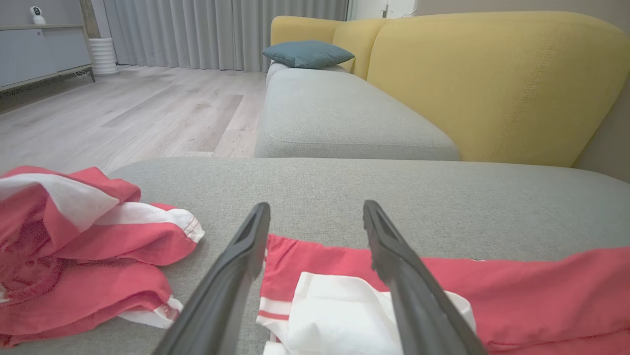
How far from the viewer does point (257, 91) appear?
2.390 m

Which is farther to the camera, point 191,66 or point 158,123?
point 191,66

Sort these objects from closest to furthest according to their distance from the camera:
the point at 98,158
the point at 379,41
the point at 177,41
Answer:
the point at 98,158 → the point at 379,41 → the point at 177,41

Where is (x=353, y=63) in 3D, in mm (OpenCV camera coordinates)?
(278, -896, 1717)

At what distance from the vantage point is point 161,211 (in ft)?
0.706

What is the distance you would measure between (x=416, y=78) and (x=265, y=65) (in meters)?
2.967

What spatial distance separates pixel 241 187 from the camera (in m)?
0.330

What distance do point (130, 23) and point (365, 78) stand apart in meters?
3.286

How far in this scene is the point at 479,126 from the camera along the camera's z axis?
2.132 ft

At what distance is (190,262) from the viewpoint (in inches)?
8.66

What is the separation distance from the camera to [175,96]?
6.598 ft

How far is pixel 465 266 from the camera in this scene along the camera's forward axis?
0.714ft

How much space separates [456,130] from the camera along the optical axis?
0.726 metres

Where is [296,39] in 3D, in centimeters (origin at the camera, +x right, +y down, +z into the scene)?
(-19.7, -155.6, 248.8)

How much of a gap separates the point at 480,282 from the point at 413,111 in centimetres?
78.9

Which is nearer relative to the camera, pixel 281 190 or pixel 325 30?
pixel 281 190

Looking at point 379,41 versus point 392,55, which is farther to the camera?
point 379,41

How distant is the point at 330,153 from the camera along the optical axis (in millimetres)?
594

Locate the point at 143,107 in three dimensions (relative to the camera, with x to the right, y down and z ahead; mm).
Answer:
(-1247, -589, 1718)

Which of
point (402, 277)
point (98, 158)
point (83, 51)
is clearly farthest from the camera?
point (83, 51)

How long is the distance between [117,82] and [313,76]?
7.564 ft

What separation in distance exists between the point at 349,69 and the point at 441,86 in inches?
45.35

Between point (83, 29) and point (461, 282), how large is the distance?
10.784ft
